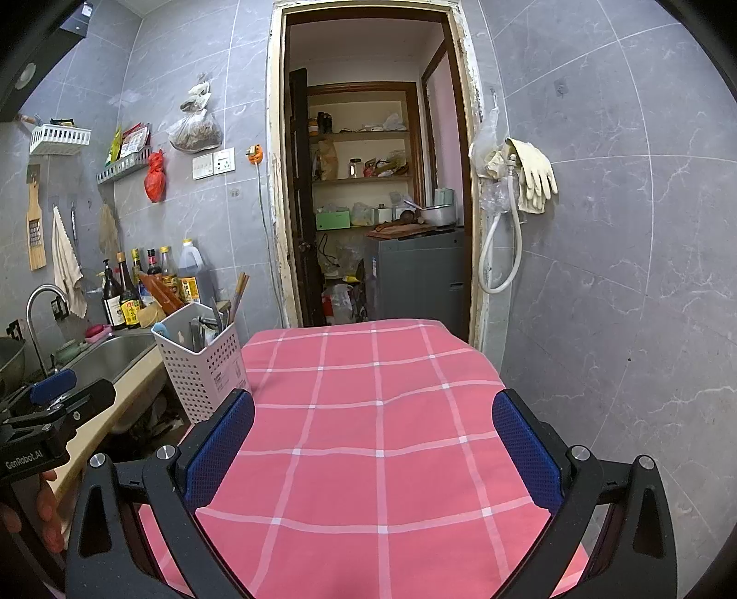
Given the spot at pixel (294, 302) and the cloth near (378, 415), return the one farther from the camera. spot at pixel (294, 302)
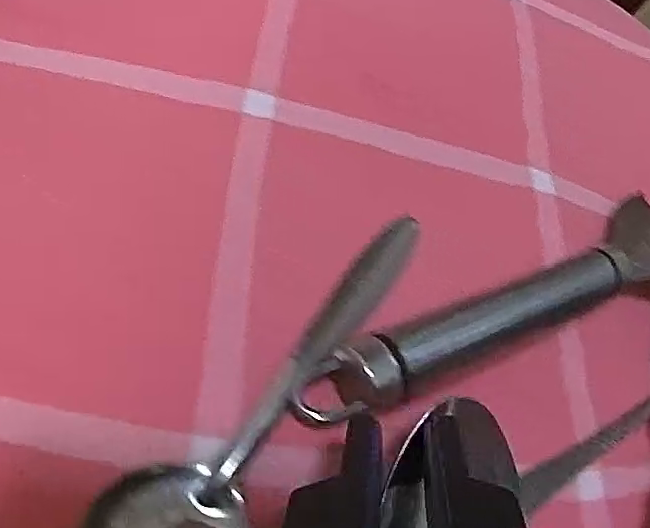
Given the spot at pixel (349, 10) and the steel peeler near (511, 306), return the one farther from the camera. spot at pixel (349, 10)
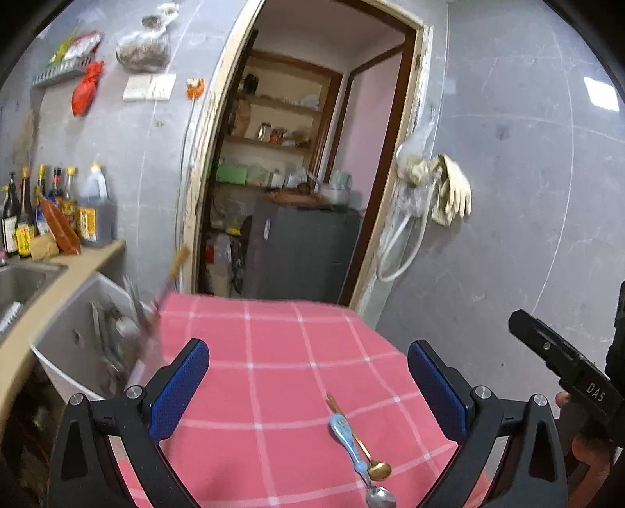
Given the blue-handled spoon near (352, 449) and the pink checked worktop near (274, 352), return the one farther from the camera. pink checked worktop
